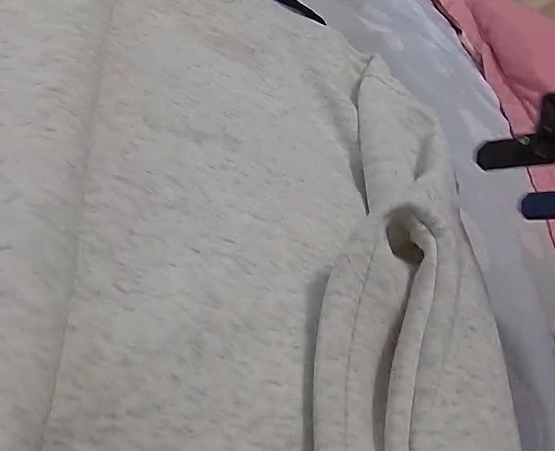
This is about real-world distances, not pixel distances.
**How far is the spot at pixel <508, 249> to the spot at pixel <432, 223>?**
Approx. 29.5 cm.

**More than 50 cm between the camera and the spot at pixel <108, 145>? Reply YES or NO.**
NO.

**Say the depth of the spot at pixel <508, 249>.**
Approx. 54.7 cm.

